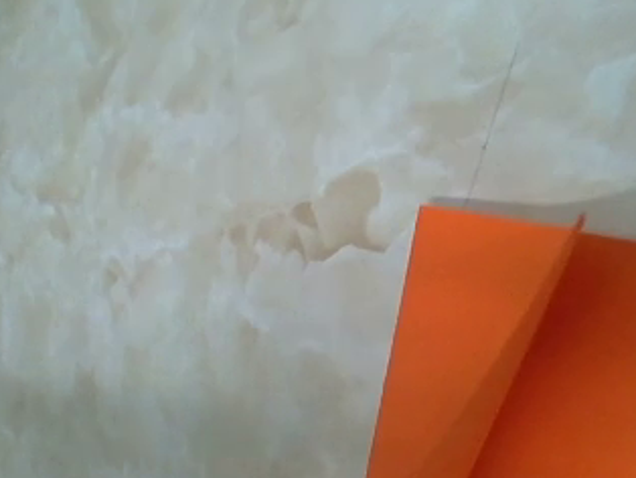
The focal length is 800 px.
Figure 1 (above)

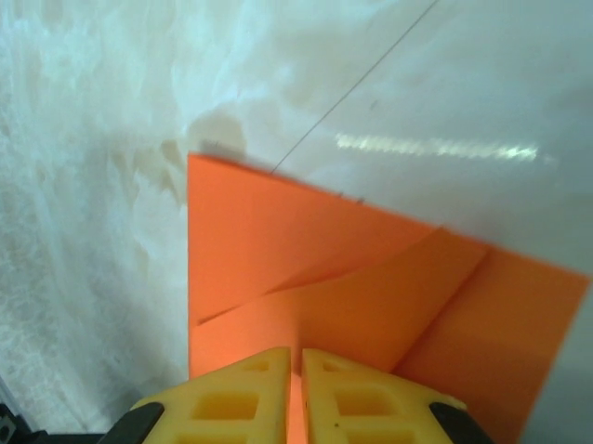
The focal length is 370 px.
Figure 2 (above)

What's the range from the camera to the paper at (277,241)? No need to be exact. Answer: 4 in
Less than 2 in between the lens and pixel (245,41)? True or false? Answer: false
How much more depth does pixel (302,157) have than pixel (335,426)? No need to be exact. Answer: 1 in
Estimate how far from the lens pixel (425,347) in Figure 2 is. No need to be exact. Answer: 3 in
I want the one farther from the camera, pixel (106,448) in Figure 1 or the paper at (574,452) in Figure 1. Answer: pixel (106,448) in Figure 1
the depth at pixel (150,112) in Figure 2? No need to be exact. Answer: 5 in
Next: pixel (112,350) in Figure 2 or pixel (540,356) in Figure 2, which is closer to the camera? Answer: pixel (540,356) in Figure 2
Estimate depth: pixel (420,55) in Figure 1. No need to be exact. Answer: 9 in
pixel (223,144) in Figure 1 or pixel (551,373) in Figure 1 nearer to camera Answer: pixel (551,373) in Figure 1
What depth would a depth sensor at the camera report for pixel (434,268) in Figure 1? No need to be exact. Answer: 9 in
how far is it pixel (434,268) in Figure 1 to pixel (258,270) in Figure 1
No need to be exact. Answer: 3 in
